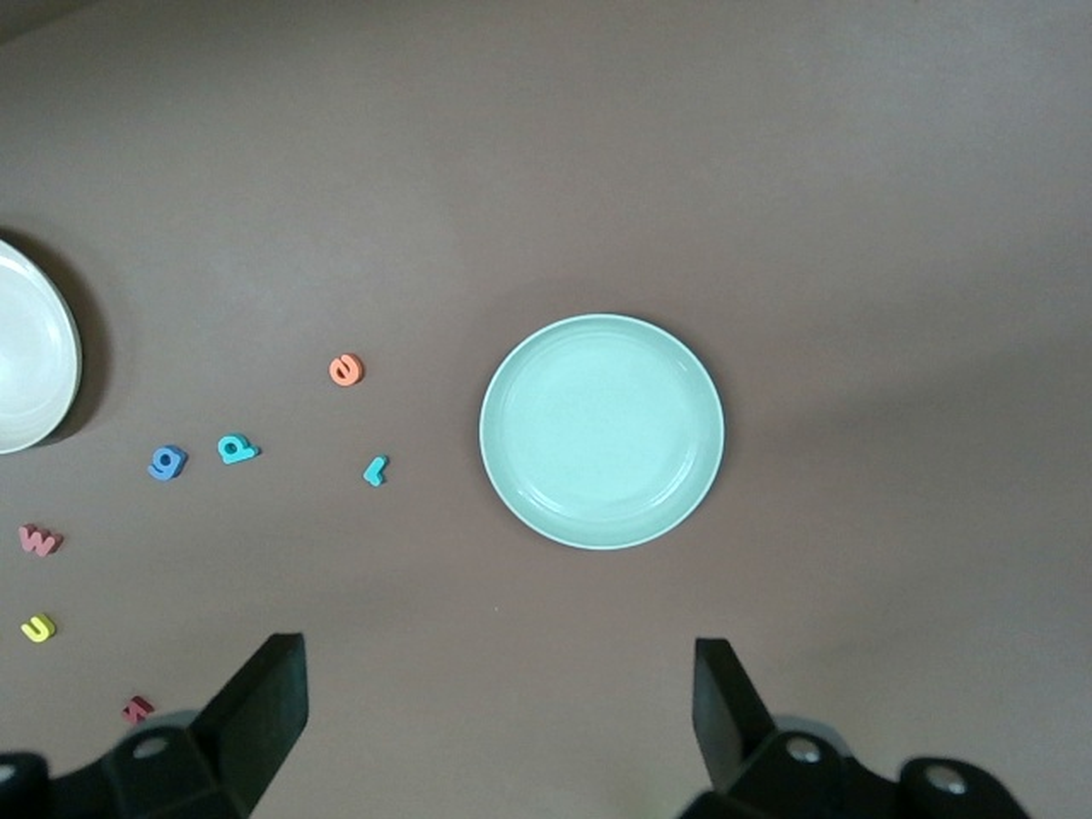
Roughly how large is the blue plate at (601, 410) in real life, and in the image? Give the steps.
True size ≈ 19.9 cm
Edges: (494, 485), (709, 378)
Size in pixels = sqrt((709 - 494)^2 + (485 - 378)^2) = 240 px
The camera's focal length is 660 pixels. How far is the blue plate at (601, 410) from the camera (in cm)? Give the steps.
Depth = focal length * true size / size in pixels = 660 * 19.9 / 240 = 54.7 cm
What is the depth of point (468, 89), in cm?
51.2
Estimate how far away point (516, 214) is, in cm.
53.0
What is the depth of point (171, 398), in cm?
59.1
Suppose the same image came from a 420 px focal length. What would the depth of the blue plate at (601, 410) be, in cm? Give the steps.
Depth = focal length * true size / size in pixels = 420 * 19.9 / 240 = 34.8 cm
